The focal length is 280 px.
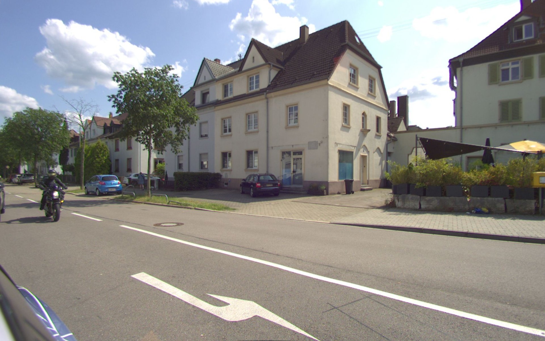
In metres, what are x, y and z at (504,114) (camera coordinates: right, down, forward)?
(18.16, -4.12, 21.80)

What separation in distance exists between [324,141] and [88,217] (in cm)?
1336

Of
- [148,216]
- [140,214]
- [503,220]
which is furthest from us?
[140,214]

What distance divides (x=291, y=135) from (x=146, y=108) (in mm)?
9497

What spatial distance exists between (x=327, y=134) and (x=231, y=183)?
9832mm

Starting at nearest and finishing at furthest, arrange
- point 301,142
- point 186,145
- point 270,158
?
point 301,142 → point 270,158 → point 186,145

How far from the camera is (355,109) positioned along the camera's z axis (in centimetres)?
2086

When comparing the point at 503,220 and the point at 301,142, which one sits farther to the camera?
the point at 301,142

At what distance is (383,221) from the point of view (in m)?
8.84

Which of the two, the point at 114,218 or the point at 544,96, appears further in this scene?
the point at 544,96

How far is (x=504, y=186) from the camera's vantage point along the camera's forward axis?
985 centimetres

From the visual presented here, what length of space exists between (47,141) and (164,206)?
37.1 m

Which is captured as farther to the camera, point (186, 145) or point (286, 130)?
point (186, 145)

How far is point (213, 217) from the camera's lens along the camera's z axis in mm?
10213

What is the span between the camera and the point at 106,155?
35.8 meters

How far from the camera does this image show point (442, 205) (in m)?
10.8

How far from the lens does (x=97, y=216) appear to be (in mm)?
10098

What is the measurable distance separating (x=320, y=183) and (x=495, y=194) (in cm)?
929

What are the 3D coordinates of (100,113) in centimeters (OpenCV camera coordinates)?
(-1416, -458, 2387)

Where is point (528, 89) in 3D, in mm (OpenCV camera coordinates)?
(19257, -5797, 20997)

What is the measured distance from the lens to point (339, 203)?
550 inches

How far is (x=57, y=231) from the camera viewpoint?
7491 mm

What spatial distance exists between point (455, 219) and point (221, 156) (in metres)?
19.5
